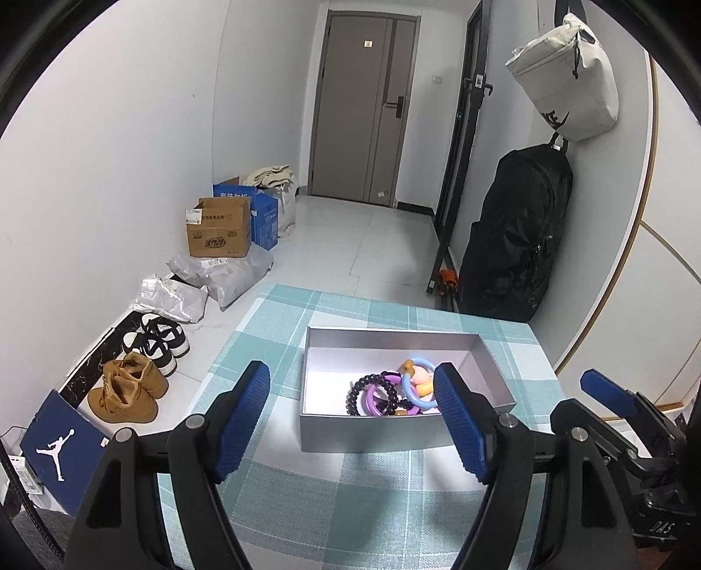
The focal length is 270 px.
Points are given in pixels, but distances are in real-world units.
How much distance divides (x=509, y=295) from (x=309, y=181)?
7.681 feet

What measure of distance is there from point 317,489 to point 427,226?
219.7 centimetres

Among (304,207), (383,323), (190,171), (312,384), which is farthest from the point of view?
(304,207)

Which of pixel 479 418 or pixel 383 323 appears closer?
pixel 479 418

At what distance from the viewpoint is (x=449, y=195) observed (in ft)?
6.513

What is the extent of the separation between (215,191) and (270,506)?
1.354 m

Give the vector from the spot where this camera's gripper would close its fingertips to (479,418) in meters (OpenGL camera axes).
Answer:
(0.041, -0.003, 0.058)

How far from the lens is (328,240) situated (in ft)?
5.317

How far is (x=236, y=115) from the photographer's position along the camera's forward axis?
1105mm

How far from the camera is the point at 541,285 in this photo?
475mm

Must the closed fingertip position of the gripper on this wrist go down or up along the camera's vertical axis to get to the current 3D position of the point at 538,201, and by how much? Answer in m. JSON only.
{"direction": "up", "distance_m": 0.220}

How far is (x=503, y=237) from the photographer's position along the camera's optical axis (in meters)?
0.483

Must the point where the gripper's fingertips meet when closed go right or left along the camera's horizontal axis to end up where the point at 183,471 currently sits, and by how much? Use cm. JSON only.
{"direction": "left", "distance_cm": 4.2}

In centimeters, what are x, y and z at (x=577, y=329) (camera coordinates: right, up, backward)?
(43.6, -5.8, -37.9)

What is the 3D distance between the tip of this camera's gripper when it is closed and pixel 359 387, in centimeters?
12.5

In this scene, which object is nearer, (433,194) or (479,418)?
(479,418)

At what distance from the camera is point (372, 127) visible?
80.66 inches

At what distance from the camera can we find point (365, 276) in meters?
1.314

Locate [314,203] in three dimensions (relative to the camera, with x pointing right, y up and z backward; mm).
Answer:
(-317, 849, -2282)

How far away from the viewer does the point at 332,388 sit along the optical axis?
0.860ft

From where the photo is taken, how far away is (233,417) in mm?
74

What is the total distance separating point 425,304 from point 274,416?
1.022 m

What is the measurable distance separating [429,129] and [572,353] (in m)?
2.246

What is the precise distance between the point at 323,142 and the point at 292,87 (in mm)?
670

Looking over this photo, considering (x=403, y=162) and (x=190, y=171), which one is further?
(x=403, y=162)

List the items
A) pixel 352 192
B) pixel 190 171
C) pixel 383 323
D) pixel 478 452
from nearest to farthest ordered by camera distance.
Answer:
pixel 478 452 → pixel 383 323 → pixel 190 171 → pixel 352 192

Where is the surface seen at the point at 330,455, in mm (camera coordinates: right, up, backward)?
(-16, -132, -201)
